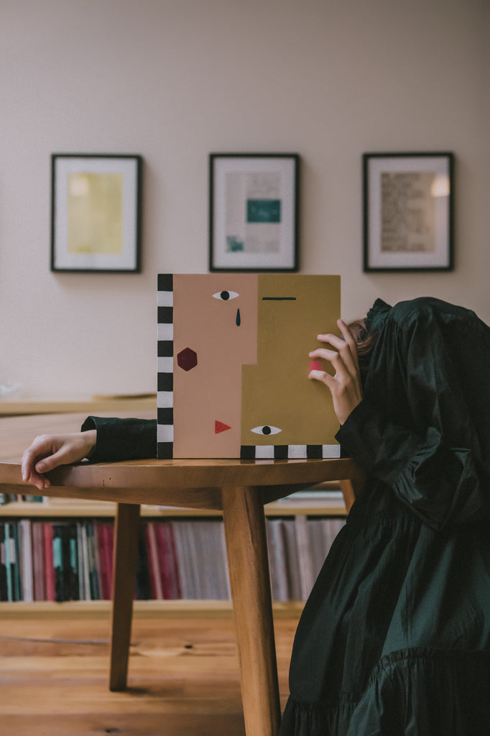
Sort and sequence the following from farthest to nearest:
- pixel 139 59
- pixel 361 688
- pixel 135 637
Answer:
pixel 139 59 > pixel 135 637 > pixel 361 688

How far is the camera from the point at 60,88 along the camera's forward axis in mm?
2080

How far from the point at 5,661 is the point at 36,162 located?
1.67m

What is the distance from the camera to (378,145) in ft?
6.82

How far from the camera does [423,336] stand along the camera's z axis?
81 centimetres

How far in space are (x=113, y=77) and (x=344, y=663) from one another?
206 centimetres

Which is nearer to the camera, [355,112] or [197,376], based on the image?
[197,376]

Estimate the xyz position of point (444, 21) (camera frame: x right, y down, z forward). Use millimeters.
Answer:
(732, -1270, 2072)

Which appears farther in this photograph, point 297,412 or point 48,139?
point 48,139

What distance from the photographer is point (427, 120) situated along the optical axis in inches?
81.9

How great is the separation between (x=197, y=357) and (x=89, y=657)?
1240 mm

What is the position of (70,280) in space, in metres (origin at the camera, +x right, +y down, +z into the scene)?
(-0.65, -0.32, 2.09)

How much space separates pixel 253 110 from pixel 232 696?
6.19 ft

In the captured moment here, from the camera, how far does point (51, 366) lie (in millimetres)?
2090

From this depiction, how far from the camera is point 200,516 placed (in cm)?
196

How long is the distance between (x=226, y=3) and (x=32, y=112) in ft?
2.68

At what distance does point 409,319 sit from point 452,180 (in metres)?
1.49

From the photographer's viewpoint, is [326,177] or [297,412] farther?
[326,177]

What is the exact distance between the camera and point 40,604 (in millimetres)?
1889

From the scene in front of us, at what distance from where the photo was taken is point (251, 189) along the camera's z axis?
2064 mm

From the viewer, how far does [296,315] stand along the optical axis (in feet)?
2.61

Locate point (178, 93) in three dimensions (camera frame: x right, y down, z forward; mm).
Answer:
(-244, -1010, 2074)

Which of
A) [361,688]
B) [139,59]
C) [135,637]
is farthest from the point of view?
[139,59]
